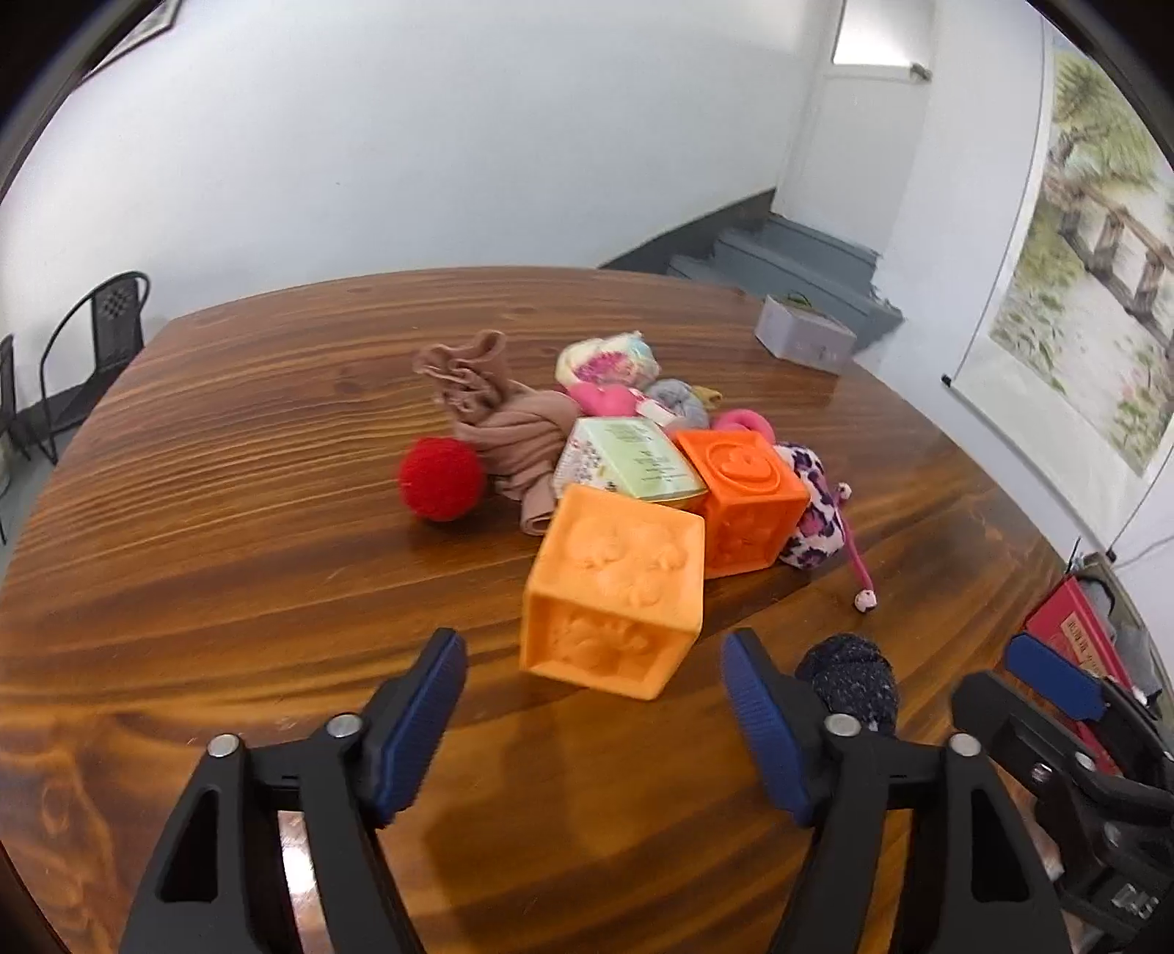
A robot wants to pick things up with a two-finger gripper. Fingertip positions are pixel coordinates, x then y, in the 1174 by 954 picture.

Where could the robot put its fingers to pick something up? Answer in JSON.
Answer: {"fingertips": [[511, 578], [705, 625]]}

